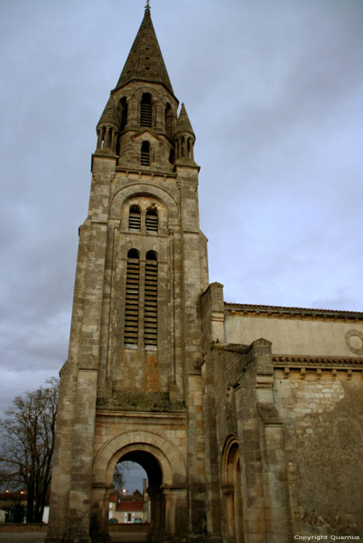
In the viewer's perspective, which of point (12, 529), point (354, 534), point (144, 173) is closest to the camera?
point (354, 534)

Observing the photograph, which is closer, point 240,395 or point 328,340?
point 240,395

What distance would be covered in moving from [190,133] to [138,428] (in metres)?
16.2

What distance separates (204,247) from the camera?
22125 mm

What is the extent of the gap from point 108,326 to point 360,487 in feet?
36.1

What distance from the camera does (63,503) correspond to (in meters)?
15.8

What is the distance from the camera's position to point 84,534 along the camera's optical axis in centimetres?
1520

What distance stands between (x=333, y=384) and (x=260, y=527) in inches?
191

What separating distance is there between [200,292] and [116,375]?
5223 millimetres

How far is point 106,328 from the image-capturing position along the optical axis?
19.2 m

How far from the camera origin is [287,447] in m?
13.1

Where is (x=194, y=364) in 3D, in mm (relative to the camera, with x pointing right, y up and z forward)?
(544, -3859, 18719)

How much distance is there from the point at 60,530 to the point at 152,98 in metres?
23.0

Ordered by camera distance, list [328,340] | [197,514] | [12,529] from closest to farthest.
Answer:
[197,514] → [328,340] → [12,529]

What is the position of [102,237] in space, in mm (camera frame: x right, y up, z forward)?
(-3599, 1550, 20828)

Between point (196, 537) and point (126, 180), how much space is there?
1610 cm

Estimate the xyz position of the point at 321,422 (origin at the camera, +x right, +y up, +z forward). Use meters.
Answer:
(4.24, -4.58, 13.77)

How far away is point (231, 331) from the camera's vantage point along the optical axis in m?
19.0

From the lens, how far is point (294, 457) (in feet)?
42.6

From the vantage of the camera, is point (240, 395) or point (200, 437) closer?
point (240, 395)

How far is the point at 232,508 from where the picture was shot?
50.3 ft

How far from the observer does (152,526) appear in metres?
20.4

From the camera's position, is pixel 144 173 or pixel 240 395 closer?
pixel 240 395
